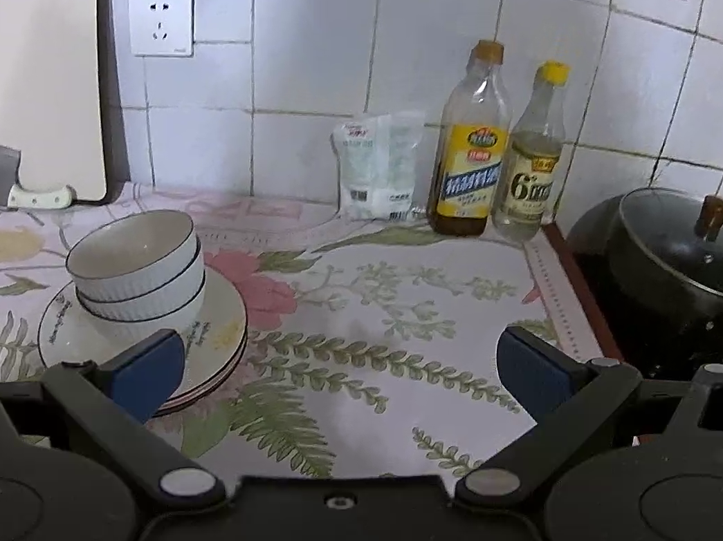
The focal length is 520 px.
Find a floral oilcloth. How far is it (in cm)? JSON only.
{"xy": [367, 371], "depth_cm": 48.9}
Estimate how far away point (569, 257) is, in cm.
67.5
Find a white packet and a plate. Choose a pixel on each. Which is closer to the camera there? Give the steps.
White packet: pixel (374, 149), depth: about 66.6 cm
Plate: pixel (70, 336), depth: about 44.4 cm
Compare the depths: 44.4 < 66.6
Answer: plate
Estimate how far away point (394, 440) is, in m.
0.42
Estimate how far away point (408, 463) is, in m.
0.40
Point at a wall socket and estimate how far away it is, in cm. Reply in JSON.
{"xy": [159, 15], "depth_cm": 59.9}
